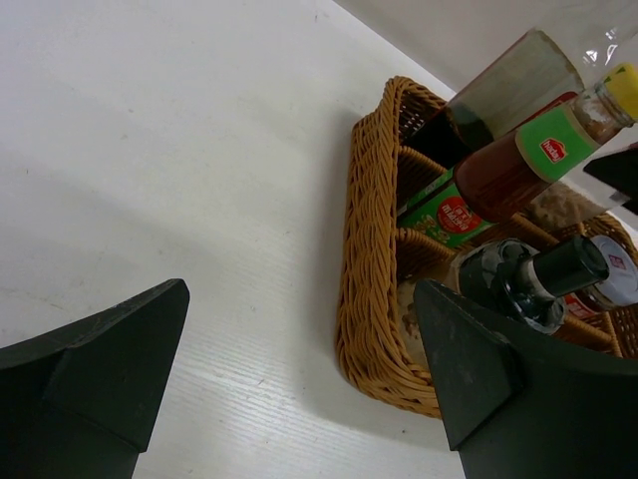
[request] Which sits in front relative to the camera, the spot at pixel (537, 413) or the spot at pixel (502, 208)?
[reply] the spot at pixel (537, 413)
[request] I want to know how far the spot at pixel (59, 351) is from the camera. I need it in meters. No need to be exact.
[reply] 0.08 meters
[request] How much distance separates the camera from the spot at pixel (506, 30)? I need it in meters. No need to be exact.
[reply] 0.52 meters
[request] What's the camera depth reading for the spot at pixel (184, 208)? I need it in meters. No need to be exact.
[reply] 0.26 meters
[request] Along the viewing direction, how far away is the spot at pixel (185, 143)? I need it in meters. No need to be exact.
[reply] 0.28 meters
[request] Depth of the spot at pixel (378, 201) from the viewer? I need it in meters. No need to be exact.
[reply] 0.28 meters
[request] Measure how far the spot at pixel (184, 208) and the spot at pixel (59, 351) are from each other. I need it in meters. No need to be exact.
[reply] 0.19 meters
